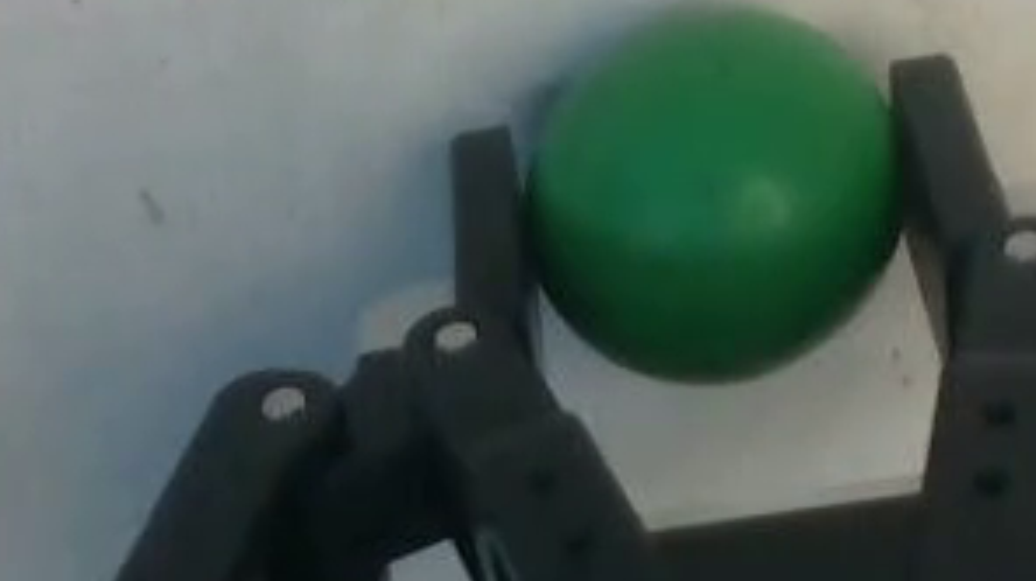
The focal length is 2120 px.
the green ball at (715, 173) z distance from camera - 22.8 cm
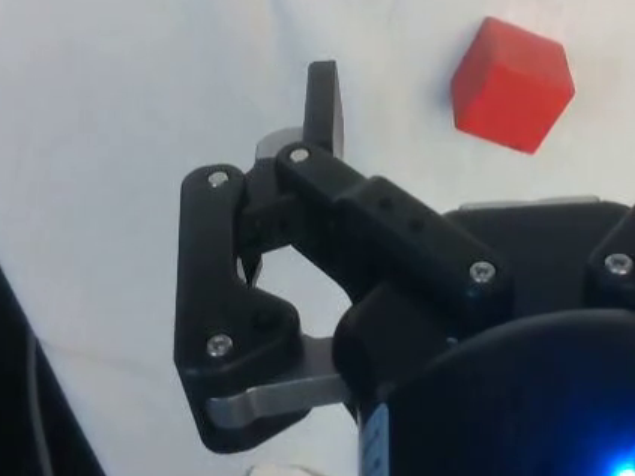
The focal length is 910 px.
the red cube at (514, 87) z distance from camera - 49.2 cm
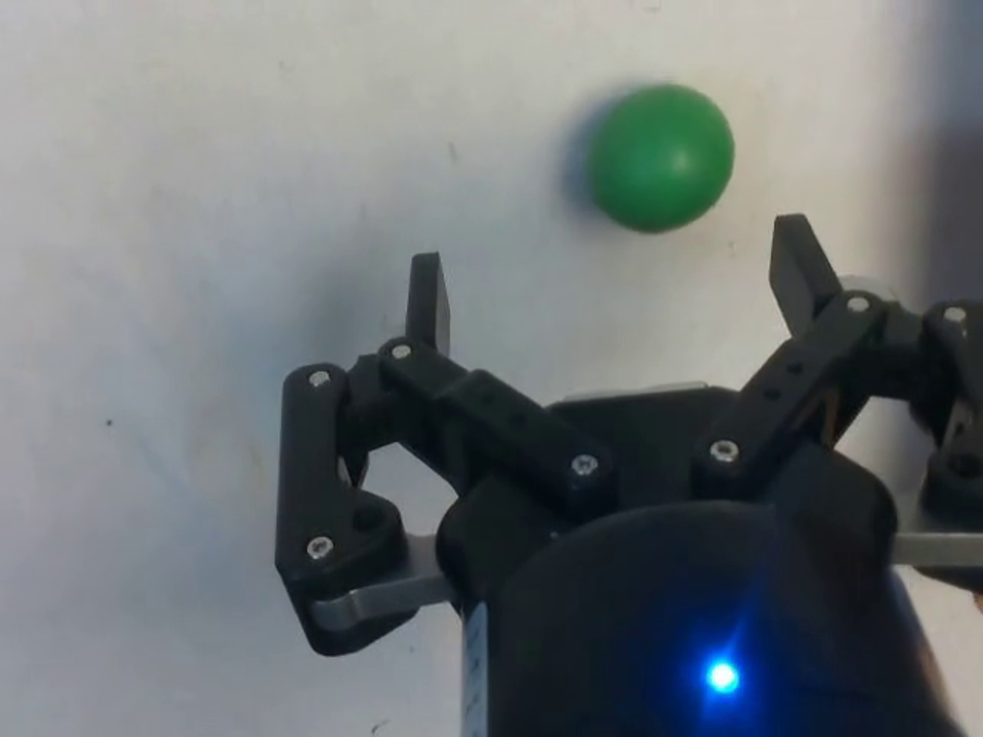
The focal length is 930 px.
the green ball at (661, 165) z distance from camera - 26.7 cm
